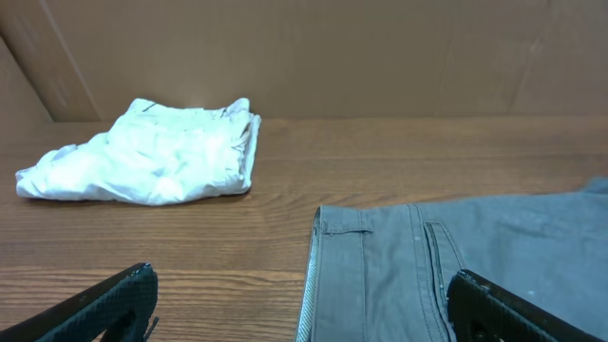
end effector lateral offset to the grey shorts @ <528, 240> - Right: 23 centimetres.
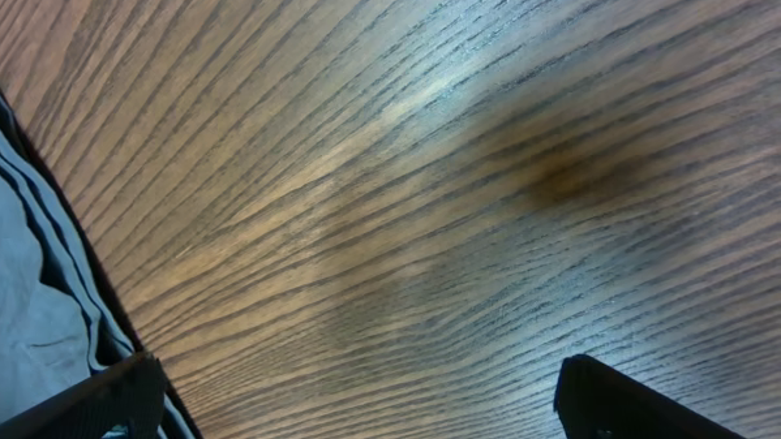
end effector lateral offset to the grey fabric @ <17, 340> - Left: 19 centimetres.
